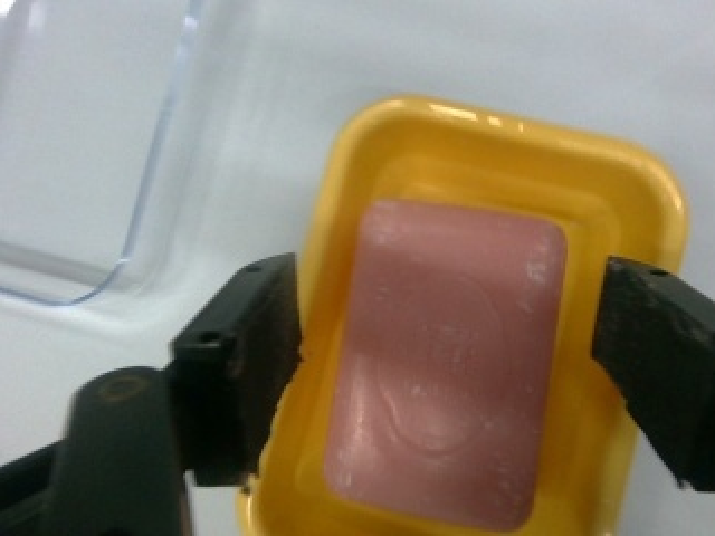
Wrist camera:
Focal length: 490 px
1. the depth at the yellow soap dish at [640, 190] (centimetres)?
About 11.7 centimetres
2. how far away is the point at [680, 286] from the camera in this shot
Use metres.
About 0.078 metres
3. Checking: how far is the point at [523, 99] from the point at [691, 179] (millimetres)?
About 59 millimetres
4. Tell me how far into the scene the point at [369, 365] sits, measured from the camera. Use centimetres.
About 11.8 centimetres
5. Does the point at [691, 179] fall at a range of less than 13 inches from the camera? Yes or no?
Yes
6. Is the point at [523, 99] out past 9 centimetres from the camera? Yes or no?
Yes
